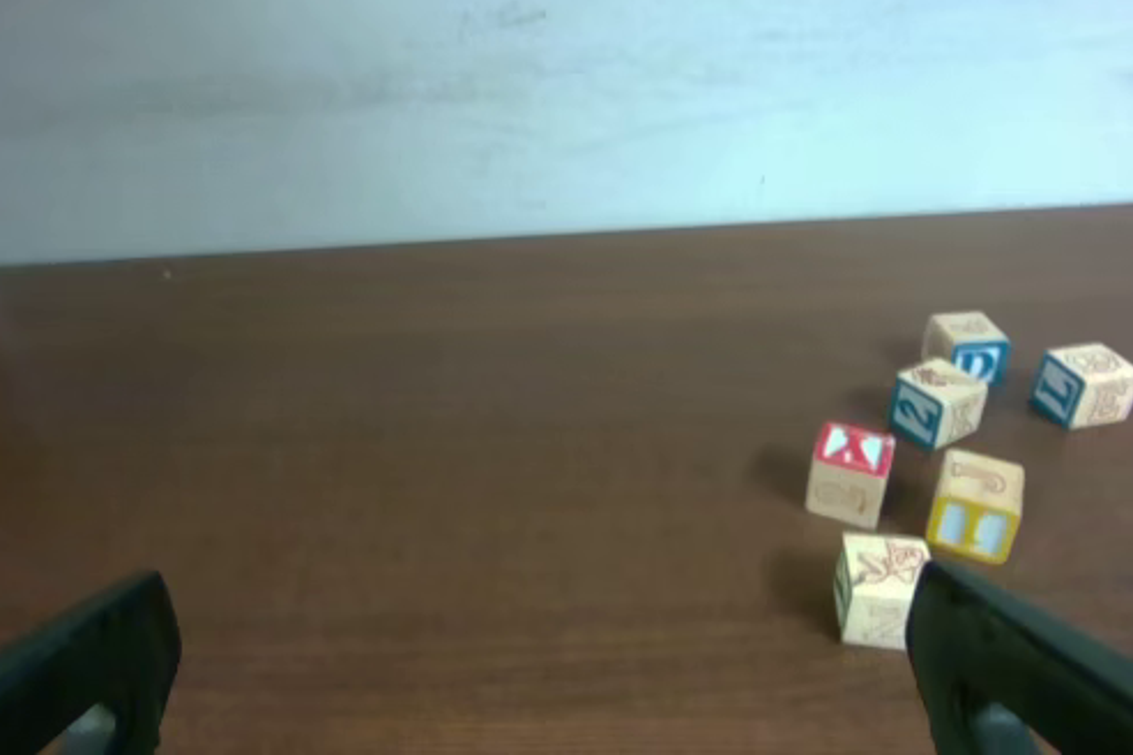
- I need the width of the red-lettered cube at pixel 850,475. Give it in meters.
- 0.031 m
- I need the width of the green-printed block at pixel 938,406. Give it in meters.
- 0.043 m
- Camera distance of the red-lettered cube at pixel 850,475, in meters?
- 0.324 m
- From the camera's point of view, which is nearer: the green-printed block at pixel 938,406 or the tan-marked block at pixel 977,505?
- the tan-marked block
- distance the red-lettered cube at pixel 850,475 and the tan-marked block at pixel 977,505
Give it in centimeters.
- 4.9 cm
